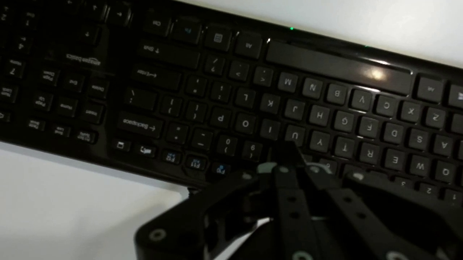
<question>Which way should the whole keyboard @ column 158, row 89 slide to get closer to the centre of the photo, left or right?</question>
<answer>right</answer>
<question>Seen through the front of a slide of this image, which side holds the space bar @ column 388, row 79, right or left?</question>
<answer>right</answer>
